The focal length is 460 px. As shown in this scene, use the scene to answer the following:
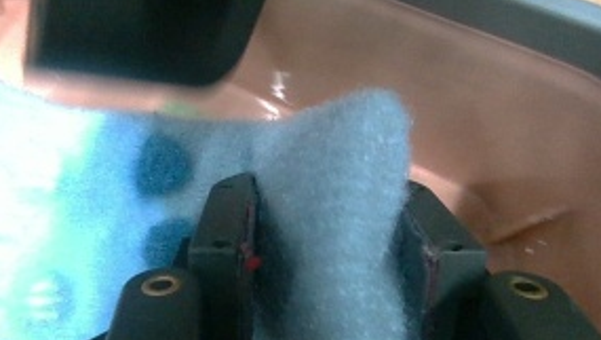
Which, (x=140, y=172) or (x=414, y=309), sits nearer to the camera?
(x=414, y=309)

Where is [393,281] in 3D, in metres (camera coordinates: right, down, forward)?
(0.016, 0.019, 0.079)

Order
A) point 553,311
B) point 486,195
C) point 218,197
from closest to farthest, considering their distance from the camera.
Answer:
point 553,311
point 218,197
point 486,195

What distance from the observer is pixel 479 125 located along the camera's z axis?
0.408 feet

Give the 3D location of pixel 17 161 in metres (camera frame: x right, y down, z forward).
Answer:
(-0.065, -0.002, 0.101)

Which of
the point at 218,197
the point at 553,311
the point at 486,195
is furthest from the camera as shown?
the point at 486,195

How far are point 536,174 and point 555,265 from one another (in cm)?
2.4

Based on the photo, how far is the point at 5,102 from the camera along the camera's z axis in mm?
103

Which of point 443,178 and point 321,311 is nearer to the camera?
point 321,311

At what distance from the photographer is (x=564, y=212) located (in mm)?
119

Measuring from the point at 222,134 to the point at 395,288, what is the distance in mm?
47

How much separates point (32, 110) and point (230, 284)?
0.068m

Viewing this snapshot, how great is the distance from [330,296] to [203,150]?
41 mm

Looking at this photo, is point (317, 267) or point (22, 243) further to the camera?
point (22, 243)

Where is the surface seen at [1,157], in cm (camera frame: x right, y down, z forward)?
(-6.9, -0.3, 10.1)

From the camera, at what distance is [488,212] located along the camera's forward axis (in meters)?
0.156

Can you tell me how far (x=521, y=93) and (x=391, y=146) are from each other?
0.041 metres

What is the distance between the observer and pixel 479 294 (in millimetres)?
72

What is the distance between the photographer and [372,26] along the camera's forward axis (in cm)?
11.4

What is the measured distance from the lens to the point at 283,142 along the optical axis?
9.2cm

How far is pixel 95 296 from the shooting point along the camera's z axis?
9.8 cm

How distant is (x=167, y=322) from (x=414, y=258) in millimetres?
41

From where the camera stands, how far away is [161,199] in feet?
0.330
